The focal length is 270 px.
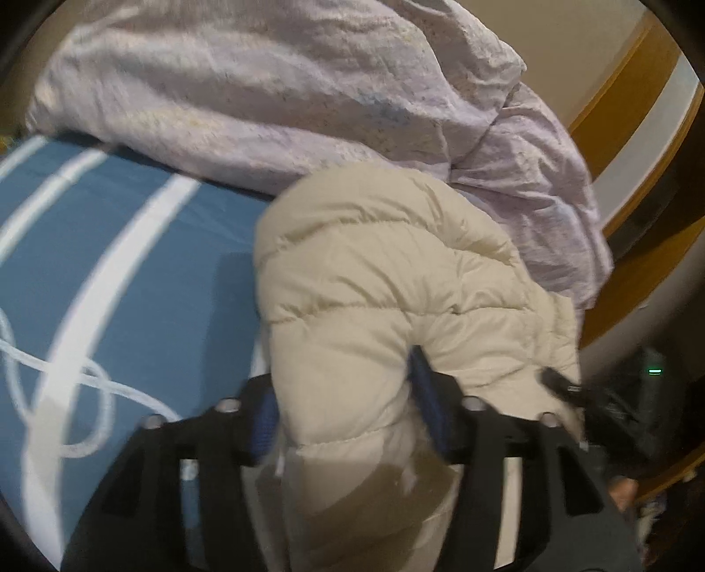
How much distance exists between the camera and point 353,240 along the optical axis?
13.1 centimetres

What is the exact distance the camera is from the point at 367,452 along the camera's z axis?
9.1 centimetres

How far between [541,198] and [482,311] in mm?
272

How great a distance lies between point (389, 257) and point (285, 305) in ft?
0.18

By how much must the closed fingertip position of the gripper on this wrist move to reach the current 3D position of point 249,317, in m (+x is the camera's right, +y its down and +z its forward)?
(-0.072, -0.014, 0.052)

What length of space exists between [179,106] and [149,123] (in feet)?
0.12

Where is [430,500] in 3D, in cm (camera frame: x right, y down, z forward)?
(3.3, 8.7, 8.3)

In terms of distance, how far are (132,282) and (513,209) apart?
17.17 inches

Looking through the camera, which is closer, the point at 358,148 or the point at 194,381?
the point at 194,381

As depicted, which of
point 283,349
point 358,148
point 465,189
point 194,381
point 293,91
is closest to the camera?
point 283,349

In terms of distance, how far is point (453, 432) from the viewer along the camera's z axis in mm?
69

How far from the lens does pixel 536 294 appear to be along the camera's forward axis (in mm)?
214

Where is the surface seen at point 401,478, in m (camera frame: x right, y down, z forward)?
(0.021, 0.077, 0.089)

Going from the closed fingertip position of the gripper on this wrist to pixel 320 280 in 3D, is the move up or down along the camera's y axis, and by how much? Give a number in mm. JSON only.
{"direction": "up", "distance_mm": 38}

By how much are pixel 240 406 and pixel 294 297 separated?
2.25 inches

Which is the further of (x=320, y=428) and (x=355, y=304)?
(x=355, y=304)

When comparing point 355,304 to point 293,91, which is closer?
point 355,304

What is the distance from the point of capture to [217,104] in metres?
0.20

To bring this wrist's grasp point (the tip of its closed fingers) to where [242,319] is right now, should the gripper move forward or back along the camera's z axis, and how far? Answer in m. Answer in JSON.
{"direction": "forward", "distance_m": 0.048}

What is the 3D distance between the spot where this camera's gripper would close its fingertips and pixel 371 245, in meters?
0.06

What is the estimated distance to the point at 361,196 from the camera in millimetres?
142

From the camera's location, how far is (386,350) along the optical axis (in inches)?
4.43

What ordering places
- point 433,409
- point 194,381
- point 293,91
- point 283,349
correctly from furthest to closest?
point 293,91
point 194,381
point 283,349
point 433,409

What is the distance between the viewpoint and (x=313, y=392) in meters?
0.10

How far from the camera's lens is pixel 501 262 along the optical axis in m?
0.19

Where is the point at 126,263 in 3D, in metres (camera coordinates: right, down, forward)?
(-0.161, -0.018, 0.145)
